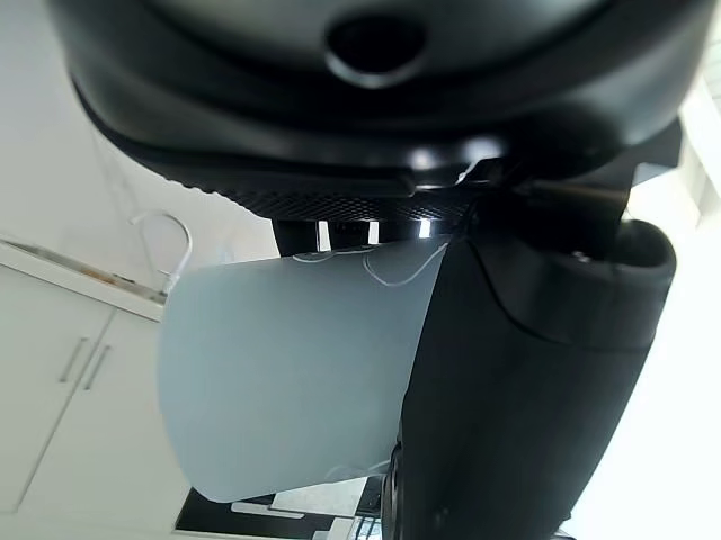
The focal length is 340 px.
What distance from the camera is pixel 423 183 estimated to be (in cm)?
6.5

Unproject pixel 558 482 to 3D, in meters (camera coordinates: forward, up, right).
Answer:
(0.070, -0.040, 0.037)

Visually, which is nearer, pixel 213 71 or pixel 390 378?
pixel 213 71

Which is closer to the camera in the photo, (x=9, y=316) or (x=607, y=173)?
(x=607, y=173)

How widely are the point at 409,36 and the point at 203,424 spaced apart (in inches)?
3.90

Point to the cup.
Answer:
(293,370)

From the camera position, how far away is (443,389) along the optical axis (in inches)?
2.98

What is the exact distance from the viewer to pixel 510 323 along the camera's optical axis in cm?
6.3

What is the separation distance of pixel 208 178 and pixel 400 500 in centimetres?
8.7

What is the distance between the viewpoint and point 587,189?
6.0 cm

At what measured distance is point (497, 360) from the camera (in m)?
0.067

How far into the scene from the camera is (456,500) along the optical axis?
7.5 cm

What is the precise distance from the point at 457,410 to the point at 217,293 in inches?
2.73

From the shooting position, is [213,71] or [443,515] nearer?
[213,71]

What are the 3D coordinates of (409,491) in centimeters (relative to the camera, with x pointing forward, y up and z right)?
(8.5, -5.1, 0.8)

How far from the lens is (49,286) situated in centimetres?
90.9

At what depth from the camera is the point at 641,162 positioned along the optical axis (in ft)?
0.197

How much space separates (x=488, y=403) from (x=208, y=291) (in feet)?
0.253
